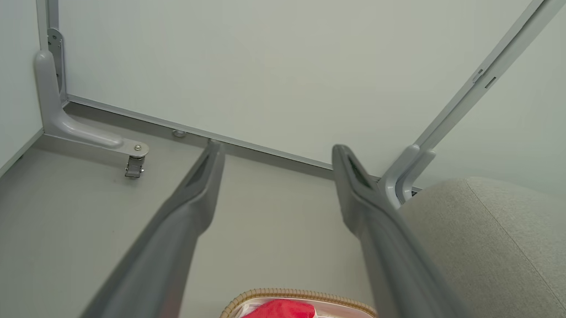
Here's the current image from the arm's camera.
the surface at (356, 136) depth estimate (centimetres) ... 79.9
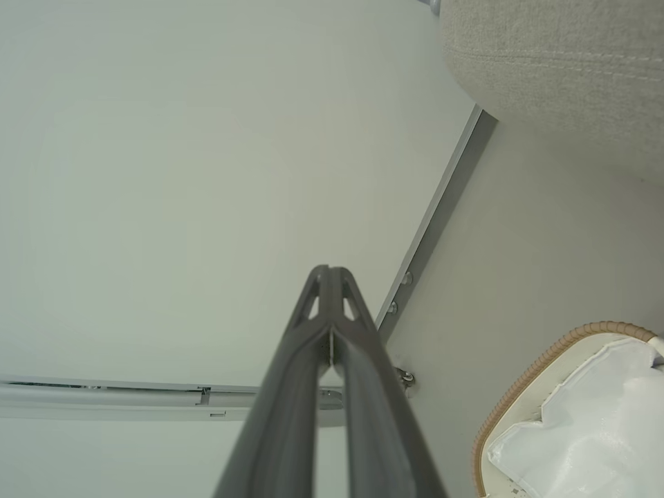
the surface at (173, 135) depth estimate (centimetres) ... 62.3
